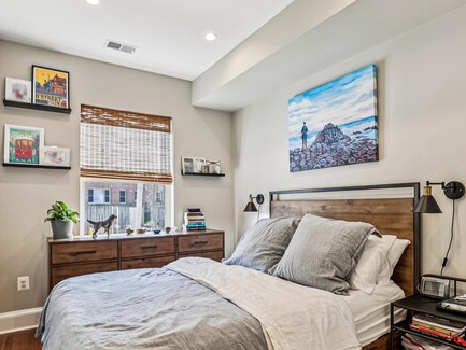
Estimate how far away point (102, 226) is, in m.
3.281
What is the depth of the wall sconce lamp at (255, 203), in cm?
381.6
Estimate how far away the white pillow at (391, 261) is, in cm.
227.3
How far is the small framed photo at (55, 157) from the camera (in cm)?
324.8
